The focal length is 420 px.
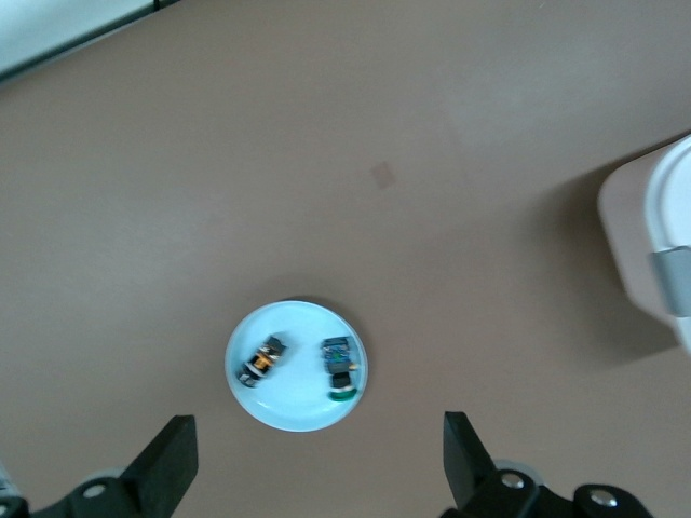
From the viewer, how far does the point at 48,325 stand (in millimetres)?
579

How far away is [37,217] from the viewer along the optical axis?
0.553 meters

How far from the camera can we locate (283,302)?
540 mm

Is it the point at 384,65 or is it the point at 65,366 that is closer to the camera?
the point at 384,65

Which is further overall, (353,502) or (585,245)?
(353,502)

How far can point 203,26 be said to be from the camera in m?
0.503

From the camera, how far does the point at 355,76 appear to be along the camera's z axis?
0.504 metres

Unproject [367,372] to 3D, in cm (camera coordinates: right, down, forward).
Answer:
(2.5, 14.7, 56.4)

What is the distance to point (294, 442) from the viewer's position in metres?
0.590

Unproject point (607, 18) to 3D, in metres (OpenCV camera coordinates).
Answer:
(0.299, -0.284, 0.480)

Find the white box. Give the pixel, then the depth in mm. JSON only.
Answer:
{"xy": [653, 237], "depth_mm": 377}

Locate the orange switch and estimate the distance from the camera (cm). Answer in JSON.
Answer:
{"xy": [262, 359], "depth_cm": 53.3}

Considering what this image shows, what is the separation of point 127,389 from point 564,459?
0.618 metres

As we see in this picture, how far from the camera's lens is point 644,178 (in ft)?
1.266

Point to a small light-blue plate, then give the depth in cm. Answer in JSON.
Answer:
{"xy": [292, 408], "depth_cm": 57.8}

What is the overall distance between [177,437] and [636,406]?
2.051 feet

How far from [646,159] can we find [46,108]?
703 mm

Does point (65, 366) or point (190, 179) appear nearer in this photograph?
point (190, 179)

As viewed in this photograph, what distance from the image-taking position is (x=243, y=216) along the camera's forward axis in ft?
1.772

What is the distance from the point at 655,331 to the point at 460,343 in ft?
0.826
